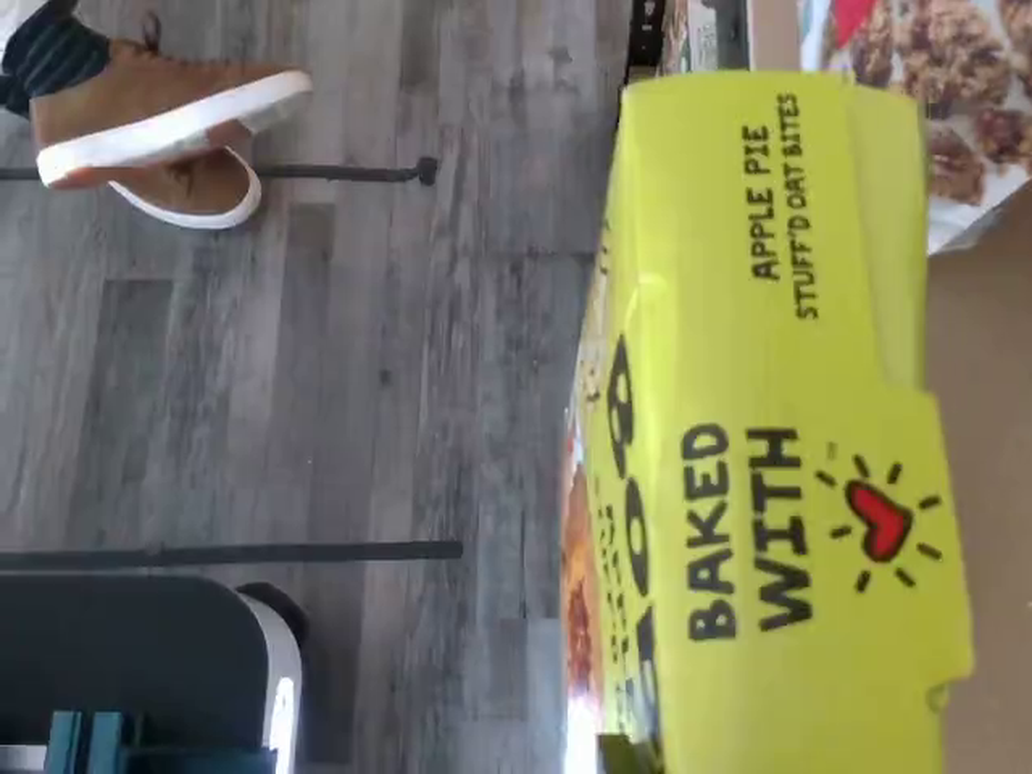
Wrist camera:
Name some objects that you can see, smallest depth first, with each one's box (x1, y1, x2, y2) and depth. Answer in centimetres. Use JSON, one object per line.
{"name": "granola bag", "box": [800, 0, 1032, 253], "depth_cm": 25.6}
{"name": "brown shoe", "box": [31, 40, 313, 187], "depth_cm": 103.2}
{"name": "brown shoe", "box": [110, 148, 261, 231], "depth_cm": 114.5}

